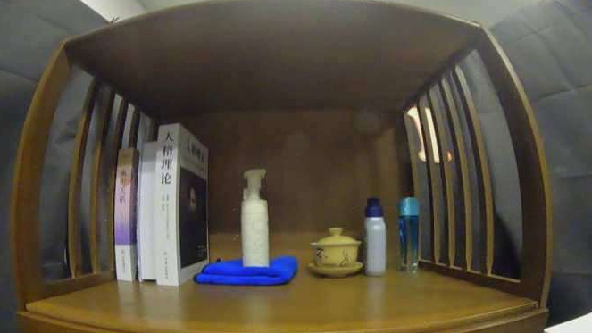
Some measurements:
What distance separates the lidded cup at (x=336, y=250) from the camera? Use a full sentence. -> In this image, the depth of the lidded cup at (x=336, y=250) is roughly 420 mm.
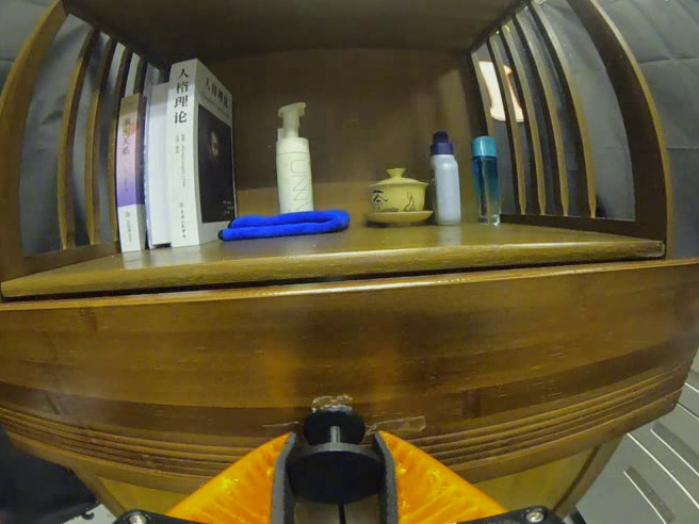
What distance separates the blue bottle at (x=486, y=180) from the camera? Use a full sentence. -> In this image, the depth of the blue bottle at (x=486, y=180) is roughly 454 mm.
